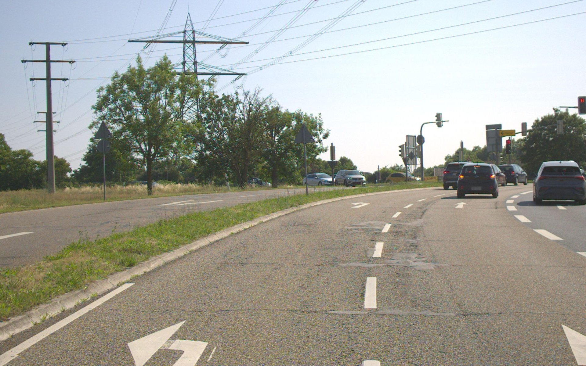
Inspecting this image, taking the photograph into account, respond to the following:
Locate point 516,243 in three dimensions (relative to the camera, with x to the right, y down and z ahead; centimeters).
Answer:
(428, 121, 1985)

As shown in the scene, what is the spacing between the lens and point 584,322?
10104 millimetres

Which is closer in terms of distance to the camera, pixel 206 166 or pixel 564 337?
pixel 564 337

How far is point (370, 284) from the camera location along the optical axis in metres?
13.2

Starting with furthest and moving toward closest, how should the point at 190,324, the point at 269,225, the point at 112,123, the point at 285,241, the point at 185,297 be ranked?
the point at 112,123 → the point at 269,225 → the point at 285,241 → the point at 185,297 → the point at 190,324

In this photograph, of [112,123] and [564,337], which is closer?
[564,337]

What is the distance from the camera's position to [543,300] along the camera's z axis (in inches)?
464

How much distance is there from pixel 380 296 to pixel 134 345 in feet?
13.2

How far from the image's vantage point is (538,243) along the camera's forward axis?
19814mm

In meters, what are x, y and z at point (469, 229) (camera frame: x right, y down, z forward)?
(4.02, 1.13, 23.56)

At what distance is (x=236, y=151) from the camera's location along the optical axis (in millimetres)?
65848

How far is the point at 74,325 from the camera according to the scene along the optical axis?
389 inches

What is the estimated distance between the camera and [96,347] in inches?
343

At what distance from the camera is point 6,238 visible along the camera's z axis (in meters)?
21.0

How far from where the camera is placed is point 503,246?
62.4 feet

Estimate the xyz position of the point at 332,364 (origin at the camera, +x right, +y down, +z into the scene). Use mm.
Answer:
(319, 1414, 8056)

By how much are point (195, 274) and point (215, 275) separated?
0.27 meters

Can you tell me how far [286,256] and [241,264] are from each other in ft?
5.15

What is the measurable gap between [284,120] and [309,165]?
577 centimetres

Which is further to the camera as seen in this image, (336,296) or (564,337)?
(336,296)

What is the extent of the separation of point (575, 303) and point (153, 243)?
7762 millimetres

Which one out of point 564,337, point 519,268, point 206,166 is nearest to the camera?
point 564,337

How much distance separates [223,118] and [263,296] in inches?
2141
